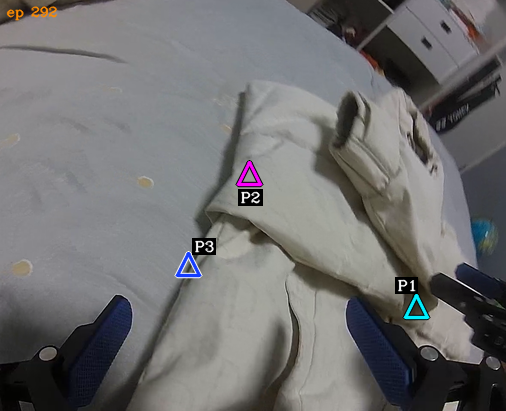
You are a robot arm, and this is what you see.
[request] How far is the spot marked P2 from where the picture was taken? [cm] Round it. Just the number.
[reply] 19
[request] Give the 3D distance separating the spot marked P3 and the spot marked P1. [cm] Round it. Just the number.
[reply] 22
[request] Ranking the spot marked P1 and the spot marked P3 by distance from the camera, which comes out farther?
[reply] spot marked P1
